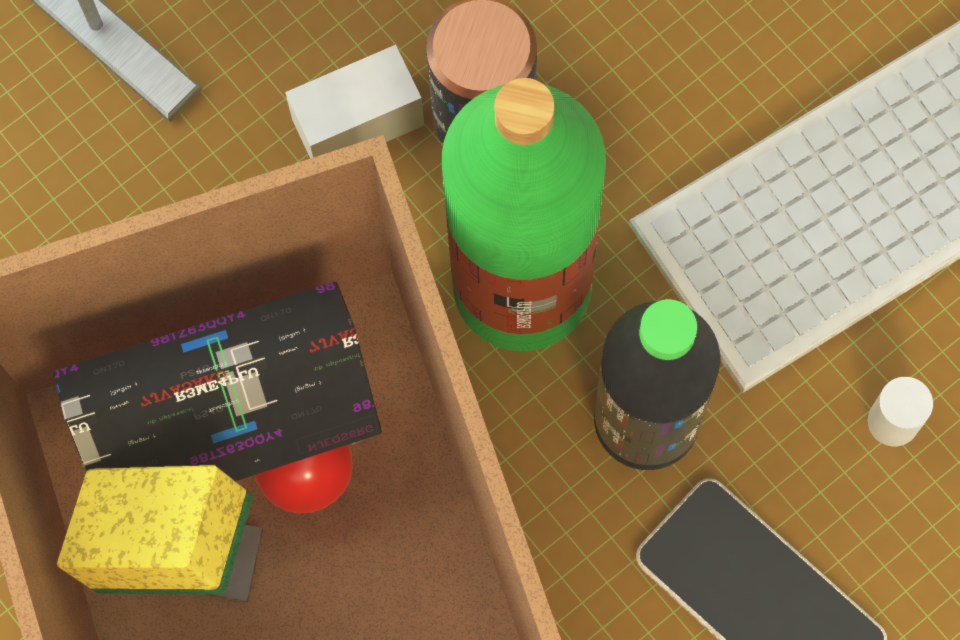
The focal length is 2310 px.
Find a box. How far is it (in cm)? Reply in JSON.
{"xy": [227, 391], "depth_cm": 129.6}
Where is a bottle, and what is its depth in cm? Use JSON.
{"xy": [523, 212], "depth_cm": 121.0}
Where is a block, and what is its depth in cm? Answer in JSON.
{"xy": [357, 104], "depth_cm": 144.2}
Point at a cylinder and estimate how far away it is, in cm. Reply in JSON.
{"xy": [900, 411], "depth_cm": 138.3}
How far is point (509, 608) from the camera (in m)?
1.397
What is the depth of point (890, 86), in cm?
147.4
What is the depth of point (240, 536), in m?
1.267
